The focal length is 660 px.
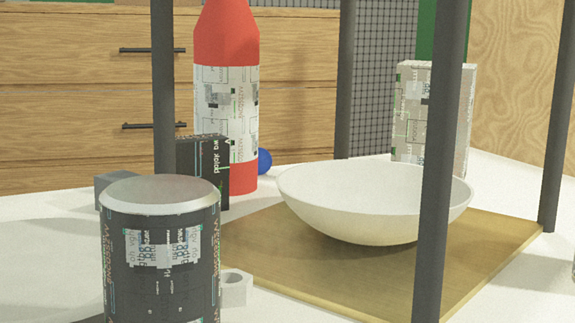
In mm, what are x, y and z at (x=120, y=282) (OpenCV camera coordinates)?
(-99, 72, 388)

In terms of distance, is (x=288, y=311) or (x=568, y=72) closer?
(x=288, y=311)

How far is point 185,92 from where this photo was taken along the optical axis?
1440 mm

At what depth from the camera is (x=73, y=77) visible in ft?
4.476

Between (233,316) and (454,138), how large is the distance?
0.670 ft

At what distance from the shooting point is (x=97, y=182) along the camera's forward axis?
690mm

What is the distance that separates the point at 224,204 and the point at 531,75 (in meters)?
0.500

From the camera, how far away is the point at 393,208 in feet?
2.249

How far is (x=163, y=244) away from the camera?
0.378 meters

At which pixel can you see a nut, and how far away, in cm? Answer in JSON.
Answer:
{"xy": [235, 288], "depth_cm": 48.8}

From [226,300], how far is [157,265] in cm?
12.1

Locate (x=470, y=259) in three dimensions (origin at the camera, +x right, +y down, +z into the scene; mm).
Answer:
(161, 86, 575)

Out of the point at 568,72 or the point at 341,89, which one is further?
the point at 341,89

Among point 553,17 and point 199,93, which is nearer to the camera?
point 199,93

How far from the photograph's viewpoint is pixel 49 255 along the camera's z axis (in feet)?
1.864

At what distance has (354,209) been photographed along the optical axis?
0.686m

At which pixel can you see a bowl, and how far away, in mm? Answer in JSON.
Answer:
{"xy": [363, 195], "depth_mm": 703}

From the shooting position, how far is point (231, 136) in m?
0.743

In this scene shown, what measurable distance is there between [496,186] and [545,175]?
0.566 feet
